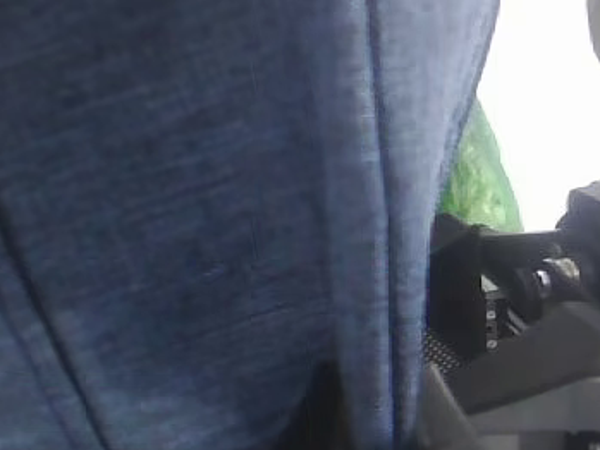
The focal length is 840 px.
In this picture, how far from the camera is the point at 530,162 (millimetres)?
Its depth is about 360mm.
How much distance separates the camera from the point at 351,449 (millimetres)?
Estimated at 92mm.
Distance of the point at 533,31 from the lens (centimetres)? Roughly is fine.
Depth: 36cm.
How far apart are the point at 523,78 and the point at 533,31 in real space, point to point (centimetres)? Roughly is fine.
Just about 2cm.
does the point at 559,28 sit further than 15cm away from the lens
Yes.
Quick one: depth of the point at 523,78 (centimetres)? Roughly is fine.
About 36cm from the camera.
